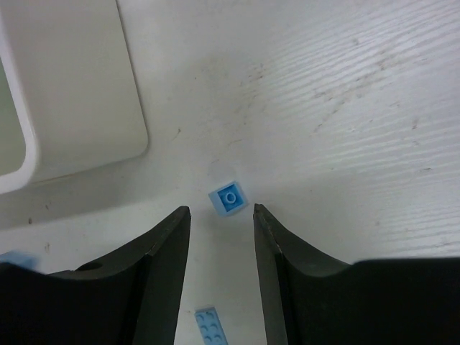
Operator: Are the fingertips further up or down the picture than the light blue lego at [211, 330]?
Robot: up
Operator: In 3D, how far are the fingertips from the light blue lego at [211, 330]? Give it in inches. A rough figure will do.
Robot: 4 inches
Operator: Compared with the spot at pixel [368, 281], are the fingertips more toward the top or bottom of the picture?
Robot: top
